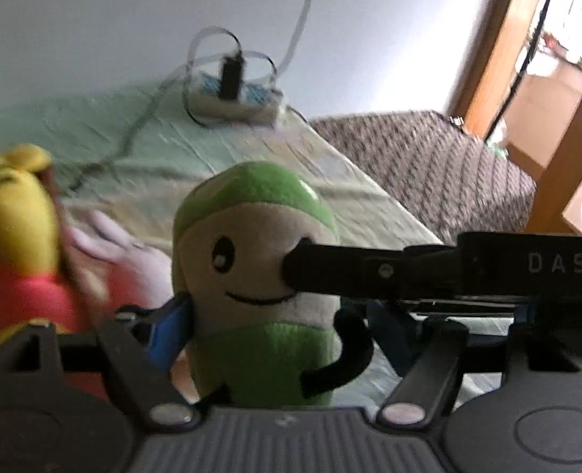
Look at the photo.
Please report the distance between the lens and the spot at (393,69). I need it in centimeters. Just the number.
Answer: 103.1
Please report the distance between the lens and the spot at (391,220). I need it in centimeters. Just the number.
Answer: 52.1
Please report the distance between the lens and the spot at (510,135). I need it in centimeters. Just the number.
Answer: 230.8
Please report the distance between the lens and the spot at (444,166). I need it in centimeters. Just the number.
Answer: 97.7
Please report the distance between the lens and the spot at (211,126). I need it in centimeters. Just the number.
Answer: 60.7
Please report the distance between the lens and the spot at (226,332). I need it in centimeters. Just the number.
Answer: 12.1
